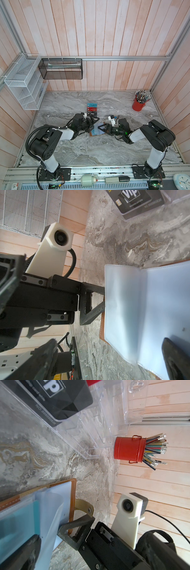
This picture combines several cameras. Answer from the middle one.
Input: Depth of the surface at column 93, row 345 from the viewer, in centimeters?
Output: 27.7 cm.
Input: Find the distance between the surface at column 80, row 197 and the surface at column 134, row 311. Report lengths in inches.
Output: 27.6 in.
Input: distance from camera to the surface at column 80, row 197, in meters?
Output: 0.610 m.
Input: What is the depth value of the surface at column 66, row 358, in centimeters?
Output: 41.0 cm.
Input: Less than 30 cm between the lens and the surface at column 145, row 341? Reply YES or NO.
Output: YES.
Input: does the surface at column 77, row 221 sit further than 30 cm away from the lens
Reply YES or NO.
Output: YES.
